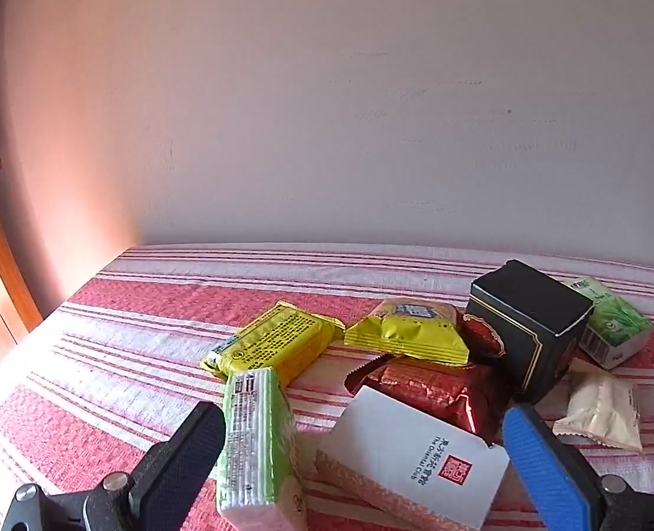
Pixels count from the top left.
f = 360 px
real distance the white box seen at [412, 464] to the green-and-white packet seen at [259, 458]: 6.2 centimetres
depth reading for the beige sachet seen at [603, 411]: 14.5 centimetres
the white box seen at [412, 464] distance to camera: 12.9 centimetres
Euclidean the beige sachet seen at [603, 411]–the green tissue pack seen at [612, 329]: 5.9 centimetres
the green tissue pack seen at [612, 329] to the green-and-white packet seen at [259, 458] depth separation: 6.2 centimetres
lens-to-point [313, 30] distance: 30.1 centimetres
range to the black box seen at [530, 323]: 15.9 centimetres
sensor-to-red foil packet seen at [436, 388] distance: 15.7 centimetres
